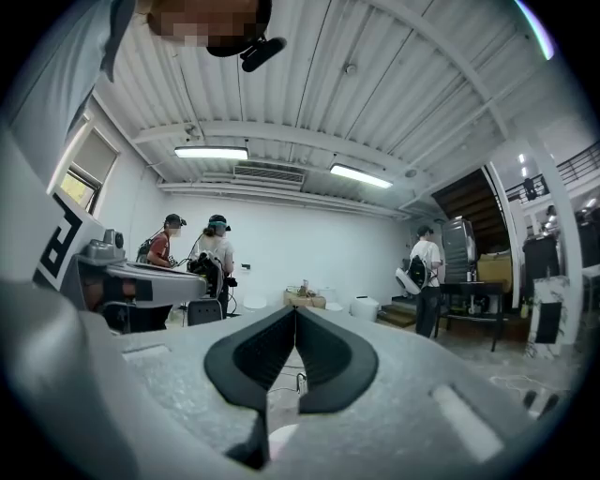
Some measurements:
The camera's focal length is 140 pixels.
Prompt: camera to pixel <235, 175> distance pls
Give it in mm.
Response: Relative to the camera, pixel <235, 175> sits at a depth of 2320 mm.

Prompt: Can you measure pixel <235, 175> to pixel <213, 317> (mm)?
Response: Between pixel <235, 175> and pixel <213, 317>, the distance is 2241 mm.

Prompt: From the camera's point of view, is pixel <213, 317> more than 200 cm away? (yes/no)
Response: no

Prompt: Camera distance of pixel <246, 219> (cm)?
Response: Pixel <246, 219> lies at roughly 291.1 cm from the camera.

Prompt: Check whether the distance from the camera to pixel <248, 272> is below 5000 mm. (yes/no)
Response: yes

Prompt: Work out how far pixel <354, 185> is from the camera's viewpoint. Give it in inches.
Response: From the lens, pixel <354, 185> is about 112.5 in away.

